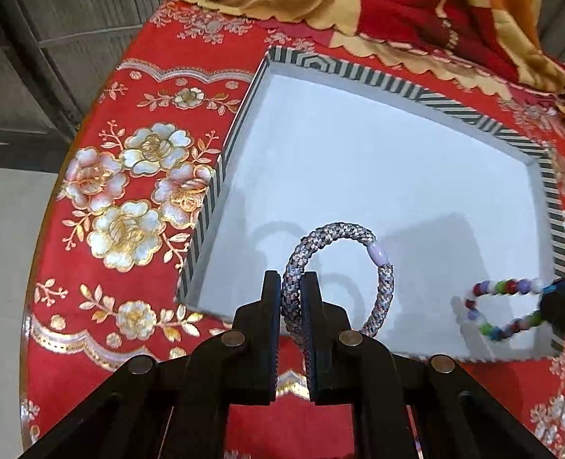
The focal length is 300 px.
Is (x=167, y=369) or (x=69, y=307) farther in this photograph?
(x=69, y=307)

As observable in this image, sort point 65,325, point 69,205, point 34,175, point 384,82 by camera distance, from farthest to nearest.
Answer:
point 34,175 → point 384,82 → point 69,205 → point 65,325

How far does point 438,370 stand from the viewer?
63mm

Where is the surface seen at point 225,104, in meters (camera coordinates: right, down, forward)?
(-0.053, -0.113, 0.253)

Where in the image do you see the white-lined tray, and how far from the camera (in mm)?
(389, 165), 242 mm

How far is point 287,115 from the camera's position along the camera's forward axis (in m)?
0.249

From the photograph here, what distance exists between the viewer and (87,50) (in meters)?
0.642

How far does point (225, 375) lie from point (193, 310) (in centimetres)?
12.5

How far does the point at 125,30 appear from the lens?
1.949 ft

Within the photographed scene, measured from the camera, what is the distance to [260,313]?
0.311 feet

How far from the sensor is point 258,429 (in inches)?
6.83

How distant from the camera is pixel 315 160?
237mm

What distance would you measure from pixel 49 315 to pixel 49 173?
1307 millimetres

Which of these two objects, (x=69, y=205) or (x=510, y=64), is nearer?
(x=69, y=205)

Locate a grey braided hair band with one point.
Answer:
(365, 243)

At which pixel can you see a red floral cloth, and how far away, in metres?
(132, 165), 0.224 metres

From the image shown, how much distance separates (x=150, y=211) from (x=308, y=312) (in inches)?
6.58

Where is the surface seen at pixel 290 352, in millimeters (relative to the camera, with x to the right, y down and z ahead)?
(5, 84, 193)

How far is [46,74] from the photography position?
699 mm

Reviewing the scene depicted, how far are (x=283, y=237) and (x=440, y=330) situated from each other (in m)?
0.144
